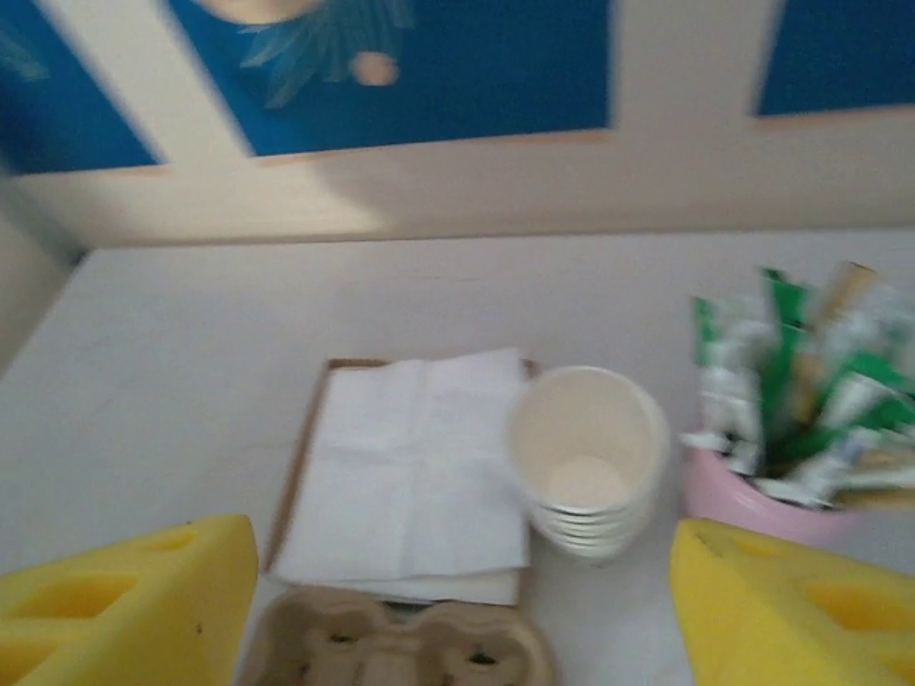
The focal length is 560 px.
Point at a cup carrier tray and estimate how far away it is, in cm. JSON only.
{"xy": [401, 646], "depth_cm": 37.9}
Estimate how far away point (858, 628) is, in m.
0.071
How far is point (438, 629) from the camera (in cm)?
38.0
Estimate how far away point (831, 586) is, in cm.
7.1
